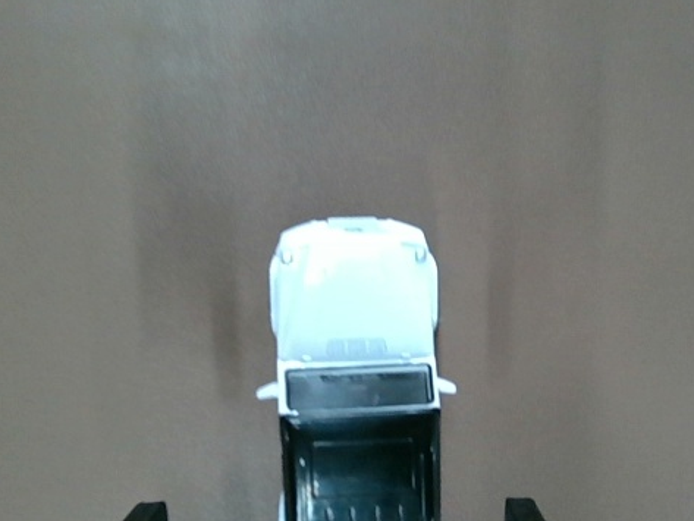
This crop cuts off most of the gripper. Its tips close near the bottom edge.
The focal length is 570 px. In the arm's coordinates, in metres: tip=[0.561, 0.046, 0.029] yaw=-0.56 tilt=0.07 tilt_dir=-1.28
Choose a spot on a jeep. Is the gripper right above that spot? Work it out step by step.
Jeep: pixel (354, 438)
Going straight down, the gripper lands at: (340, 511)
Error right in the picture ≈ 0.005 m
Error up in the picture ≈ 0.027 m
Picture right, in the arm's axes = (cos(yaw), sin(yaw)) = (cos(-0.56), sin(-0.56)) = (0.847, -0.531)
Picture up, in the arm's axes = (-sin(yaw), cos(yaw)) = (0.531, 0.847)
Move = error right × picture right + error up × picture up = 0.005 × (0.847, -0.531) + 0.027 × (0.531, 0.847) = (0.019, 0.020) m
Goal = tip + move = (0.561, 0.046) + (0.019, 0.020) = (0.580, 0.066) m
Length of the move = √(0.019² + 0.020²) = 0.028 m
Lined up (within 0.02 m)? 0.028 ≥ 0.02, so no
